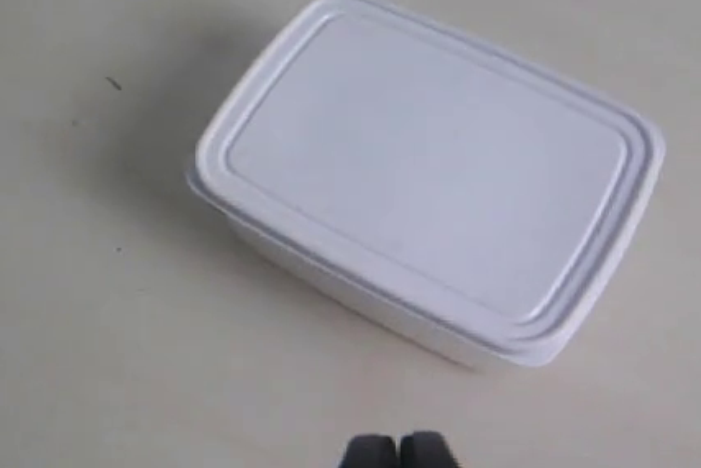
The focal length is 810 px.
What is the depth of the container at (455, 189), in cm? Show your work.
True size ≈ 19.0 cm
Edges: (240, 84), (613, 270)
Size in the image = √((613 − 240)² + (270 − 84)²) = 417 px
Depth = focal length × true size ÷ size in the image = 810 × 19.0 ÷ 417 = 36.9 cm
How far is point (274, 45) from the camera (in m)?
0.388
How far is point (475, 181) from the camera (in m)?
0.354
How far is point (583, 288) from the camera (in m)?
0.329
